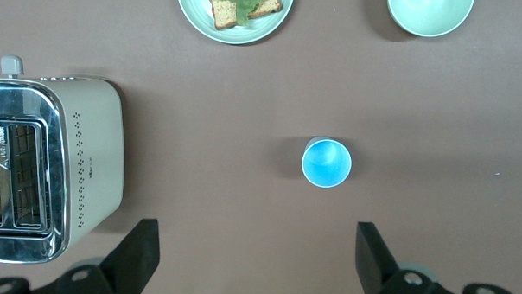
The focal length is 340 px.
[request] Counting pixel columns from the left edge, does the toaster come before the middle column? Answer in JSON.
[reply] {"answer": "yes"}
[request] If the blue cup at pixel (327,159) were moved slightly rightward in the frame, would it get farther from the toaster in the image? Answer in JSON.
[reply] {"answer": "yes"}
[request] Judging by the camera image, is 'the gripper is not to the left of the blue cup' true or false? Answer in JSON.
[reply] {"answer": "false"}
